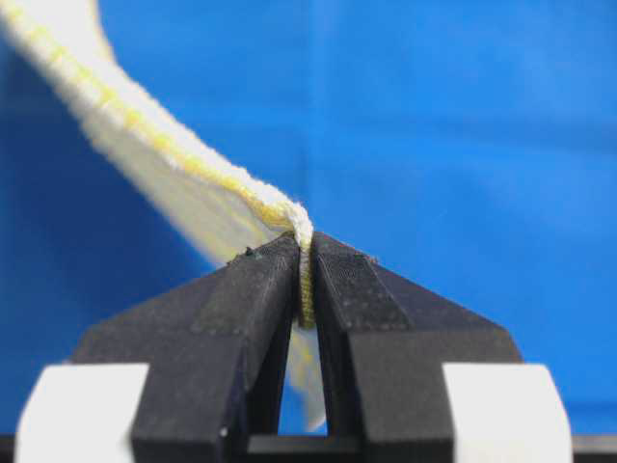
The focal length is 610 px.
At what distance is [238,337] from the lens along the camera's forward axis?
0.298ft

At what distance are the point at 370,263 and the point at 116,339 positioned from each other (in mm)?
59

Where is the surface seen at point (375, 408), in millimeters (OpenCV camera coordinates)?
(10, 22, 76)

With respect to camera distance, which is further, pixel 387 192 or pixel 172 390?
pixel 387 192

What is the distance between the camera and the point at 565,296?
1.006 ft

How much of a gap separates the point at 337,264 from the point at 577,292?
22.4 cm

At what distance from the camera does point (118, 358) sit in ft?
0.284

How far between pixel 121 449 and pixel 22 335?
0.223 m

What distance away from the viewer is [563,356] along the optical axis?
0.968ft

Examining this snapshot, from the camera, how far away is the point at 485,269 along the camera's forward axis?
1.012ft

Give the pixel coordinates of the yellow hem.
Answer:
(306,280)

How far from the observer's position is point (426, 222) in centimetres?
31.1

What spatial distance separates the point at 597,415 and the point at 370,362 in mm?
250

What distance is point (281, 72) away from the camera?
33.6 centimetres

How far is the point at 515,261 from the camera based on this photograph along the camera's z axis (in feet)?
1.019

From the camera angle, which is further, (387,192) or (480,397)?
(387,192)

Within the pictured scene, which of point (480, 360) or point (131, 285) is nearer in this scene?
point (480, 360)

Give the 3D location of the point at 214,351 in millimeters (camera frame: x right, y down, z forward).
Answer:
(-12, 18, 89)
